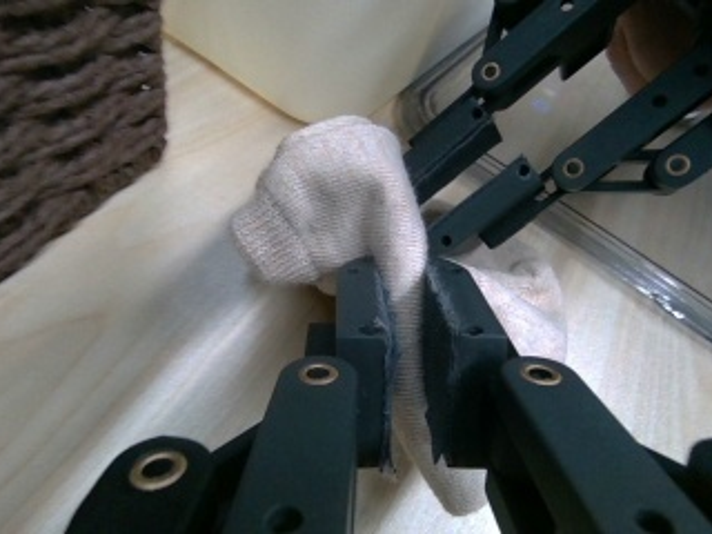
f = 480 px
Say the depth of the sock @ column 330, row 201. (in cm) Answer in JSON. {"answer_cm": 8.9}
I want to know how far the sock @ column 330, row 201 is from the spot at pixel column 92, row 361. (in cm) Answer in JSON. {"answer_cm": 7.6}
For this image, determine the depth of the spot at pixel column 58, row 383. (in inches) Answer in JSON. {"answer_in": 4.5}
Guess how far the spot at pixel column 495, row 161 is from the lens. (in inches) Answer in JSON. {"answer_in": 7.9}
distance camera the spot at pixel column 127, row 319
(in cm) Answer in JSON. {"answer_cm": 12.6}
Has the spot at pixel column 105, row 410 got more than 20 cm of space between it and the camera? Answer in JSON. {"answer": false}
